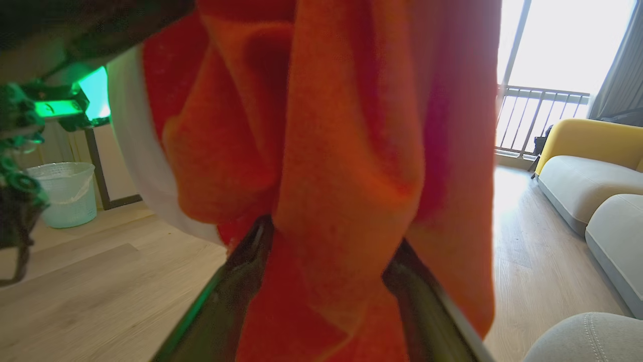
Prompt: Nearer to camera: the spot at (x=556, y=242), or the spot at (x=572, y=159)?
Response: the spot at (x=556, y=242)

Prompt: Tell me the distance between the camera and the spot at (x=156, y=228).
Response: 1.11 m

Prompt: Now determine: the spot at (x=596, y=117) or the spot at (x=66, y=171), which is farther from the camera?
Response: the spot at (x=596, y=117)

Prompt: Guess how far the spot at (x=507, y=176) is from the lens.
Response: 2.40 m

Prompt: the depth at the spot at (x=151, y=244)?
Response: 1.00 m

Prompt: Please determine how far apart the spot at (x=556, y=242) and the spot at (x=507, y=176) are.
Response: 1.35 m

